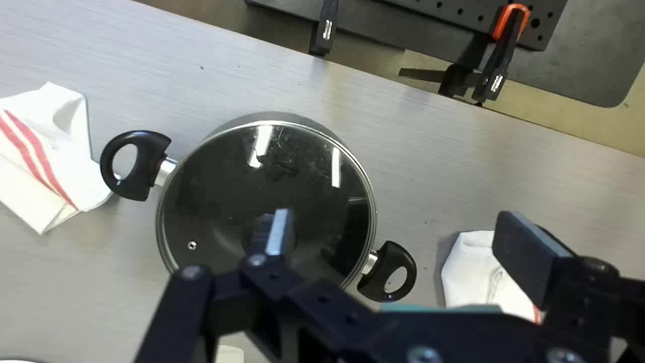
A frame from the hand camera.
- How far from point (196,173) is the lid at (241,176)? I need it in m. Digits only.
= 0.049
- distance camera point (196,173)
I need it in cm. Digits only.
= 40.2
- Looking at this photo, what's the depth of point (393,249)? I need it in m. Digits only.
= 0.450
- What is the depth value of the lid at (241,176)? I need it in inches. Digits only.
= 15.9
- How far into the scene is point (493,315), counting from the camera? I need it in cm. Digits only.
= 9.6
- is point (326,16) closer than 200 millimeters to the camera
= no
